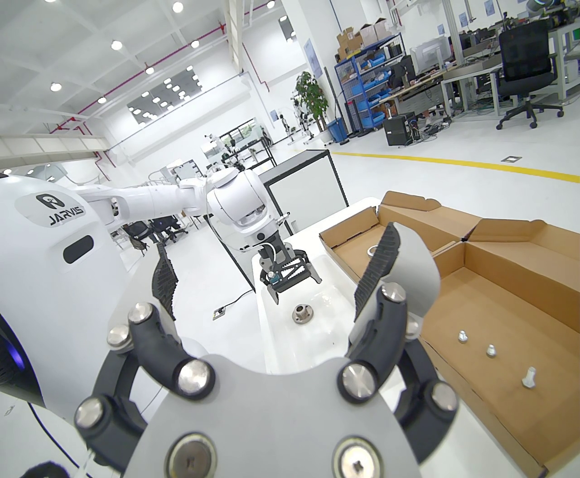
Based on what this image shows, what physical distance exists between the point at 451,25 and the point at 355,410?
16.670ft

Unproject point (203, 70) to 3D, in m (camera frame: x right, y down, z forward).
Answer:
(-2.109, -4.476, 5.903)

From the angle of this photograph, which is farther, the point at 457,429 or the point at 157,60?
the point at 157,60

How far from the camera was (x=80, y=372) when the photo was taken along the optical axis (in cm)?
29.3

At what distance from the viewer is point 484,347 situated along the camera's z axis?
0.32 metres

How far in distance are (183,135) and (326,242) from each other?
6.82m

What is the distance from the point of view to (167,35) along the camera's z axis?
4.78 meters

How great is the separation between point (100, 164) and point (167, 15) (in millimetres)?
4239

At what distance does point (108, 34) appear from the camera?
394.1 cm

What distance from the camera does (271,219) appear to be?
1.383ft

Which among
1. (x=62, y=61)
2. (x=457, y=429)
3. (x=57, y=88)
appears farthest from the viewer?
(x=57, y=88)

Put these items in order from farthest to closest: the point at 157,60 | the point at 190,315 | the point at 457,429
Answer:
the point at 157,60 → the point at 190,315 → the point at 457,429

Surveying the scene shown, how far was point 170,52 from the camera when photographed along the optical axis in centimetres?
565.6

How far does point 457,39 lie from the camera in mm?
3035

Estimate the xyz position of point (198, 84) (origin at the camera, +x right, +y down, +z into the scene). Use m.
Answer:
(-2.289, -4.120, 6.004)

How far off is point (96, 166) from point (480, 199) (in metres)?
8.13

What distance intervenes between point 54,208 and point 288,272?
35.8cm

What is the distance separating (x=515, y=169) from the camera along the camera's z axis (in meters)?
1.69

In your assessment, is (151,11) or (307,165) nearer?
(307,165)

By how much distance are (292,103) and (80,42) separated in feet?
15.89

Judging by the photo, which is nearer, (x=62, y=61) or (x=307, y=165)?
(x=307, y=165)

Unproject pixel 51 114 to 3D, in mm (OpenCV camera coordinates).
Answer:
(-5549, -2857, 4952)

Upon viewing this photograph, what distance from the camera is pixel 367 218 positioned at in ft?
2.43
